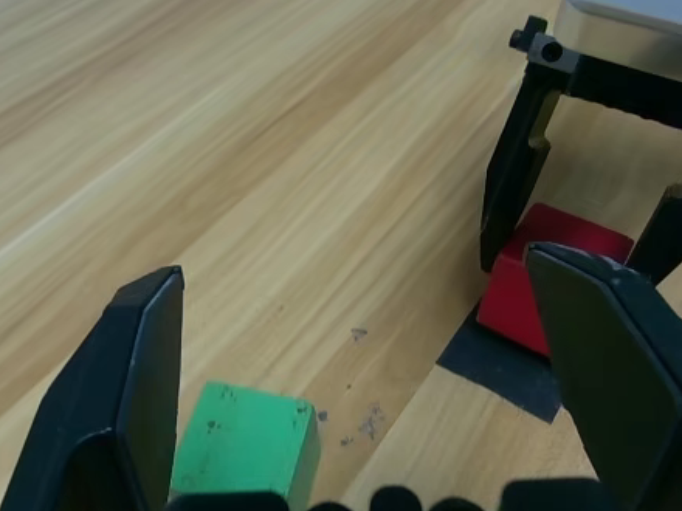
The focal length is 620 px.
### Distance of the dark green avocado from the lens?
The camera can't see the dark green avocado from here.

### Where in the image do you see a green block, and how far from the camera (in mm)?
[245, 446], 198 millimeters

